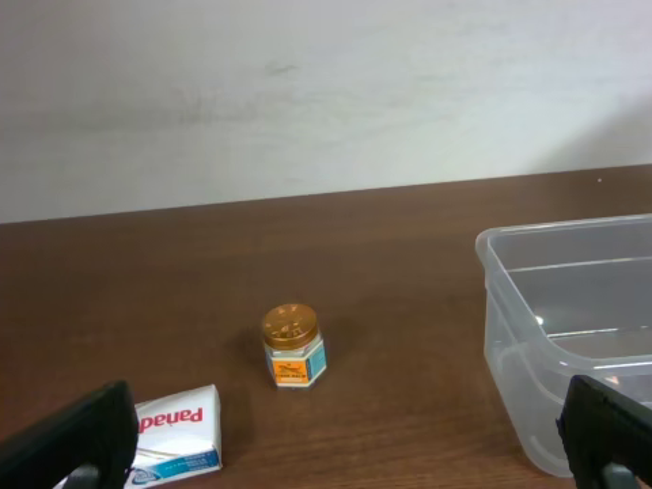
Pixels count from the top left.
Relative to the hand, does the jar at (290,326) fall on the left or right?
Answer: left
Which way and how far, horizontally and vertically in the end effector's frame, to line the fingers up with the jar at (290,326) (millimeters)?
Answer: left: 42mm; down: 108mm
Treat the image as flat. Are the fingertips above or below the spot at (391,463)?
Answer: above
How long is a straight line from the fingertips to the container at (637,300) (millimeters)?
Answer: 314mm
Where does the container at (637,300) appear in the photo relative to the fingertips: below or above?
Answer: above
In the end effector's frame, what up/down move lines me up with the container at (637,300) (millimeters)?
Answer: down: 108mm
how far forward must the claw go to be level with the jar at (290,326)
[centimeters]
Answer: 17.2cm
